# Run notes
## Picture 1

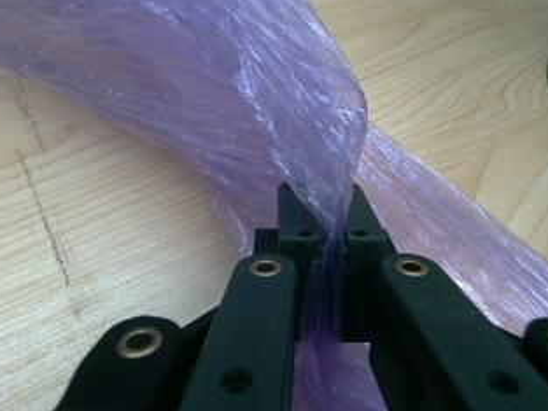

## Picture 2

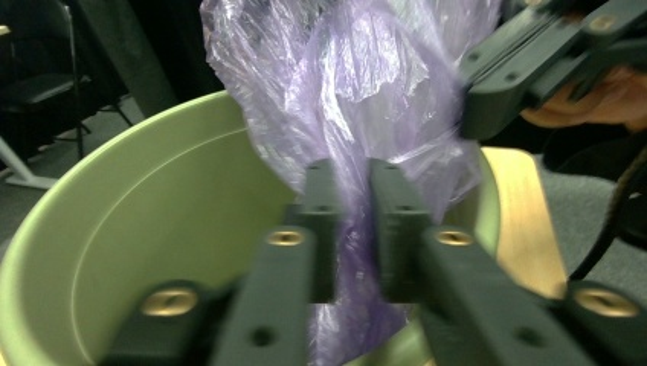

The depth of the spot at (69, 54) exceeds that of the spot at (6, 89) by 260 millimetres.
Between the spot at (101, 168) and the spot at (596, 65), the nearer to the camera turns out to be the spot at (596, 65).
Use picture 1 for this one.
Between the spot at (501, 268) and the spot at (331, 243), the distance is 78 millimetres.
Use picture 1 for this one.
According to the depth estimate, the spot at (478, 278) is 124 millimetres from the camera.
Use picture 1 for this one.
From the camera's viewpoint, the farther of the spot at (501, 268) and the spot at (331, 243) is the spot at (501, 268).
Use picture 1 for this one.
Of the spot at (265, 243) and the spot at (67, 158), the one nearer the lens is the spot at (265, 243).
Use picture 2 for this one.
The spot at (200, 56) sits 1310 millimetres from the camera.
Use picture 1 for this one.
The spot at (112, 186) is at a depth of 143 millimetres.
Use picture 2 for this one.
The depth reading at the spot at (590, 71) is 108 millimetres.
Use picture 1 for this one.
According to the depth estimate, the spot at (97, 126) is 157 millimetres from the camera.
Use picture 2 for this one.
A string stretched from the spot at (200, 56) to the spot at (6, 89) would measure 1105 millimetres.
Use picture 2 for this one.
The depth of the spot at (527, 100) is 107 millimetres.
